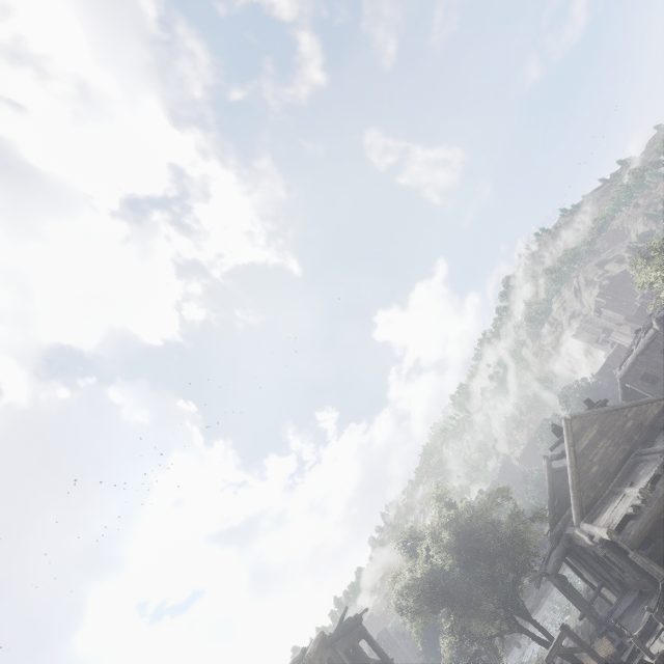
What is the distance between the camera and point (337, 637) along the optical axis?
16.5 m

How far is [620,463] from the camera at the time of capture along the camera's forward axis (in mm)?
16219

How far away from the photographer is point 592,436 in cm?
1716

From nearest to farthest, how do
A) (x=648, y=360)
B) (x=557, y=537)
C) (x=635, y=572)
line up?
(x=635, y=572), (x=557, y=537), (x=648, y=360)

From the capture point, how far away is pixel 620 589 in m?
17.8

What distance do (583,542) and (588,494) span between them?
100 inches

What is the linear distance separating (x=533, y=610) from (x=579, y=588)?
820 centimetres

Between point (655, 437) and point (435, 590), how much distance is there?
16.4 m

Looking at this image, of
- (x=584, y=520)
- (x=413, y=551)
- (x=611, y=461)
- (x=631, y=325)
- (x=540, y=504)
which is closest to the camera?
(x=584, y=520)

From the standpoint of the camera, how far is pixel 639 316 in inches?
2453

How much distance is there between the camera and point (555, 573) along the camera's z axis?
18.1m

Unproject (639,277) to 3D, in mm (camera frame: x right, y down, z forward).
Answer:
(20761, -3676, 22406)

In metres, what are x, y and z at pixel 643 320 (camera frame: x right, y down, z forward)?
(57.81, -2.21, 61.56)

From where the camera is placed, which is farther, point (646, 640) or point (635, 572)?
point (635, 572)

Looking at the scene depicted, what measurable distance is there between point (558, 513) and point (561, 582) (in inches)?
230

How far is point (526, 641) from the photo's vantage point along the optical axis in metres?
42.2

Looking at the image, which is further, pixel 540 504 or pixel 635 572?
pixel 540 504

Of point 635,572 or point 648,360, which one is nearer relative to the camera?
point 635,572

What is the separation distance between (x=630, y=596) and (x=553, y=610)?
123 ft

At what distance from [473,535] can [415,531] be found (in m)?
5.82

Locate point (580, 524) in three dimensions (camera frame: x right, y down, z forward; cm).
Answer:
(1157, 896, 1546)

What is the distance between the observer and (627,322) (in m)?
63.0

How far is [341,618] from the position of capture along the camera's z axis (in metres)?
17.1
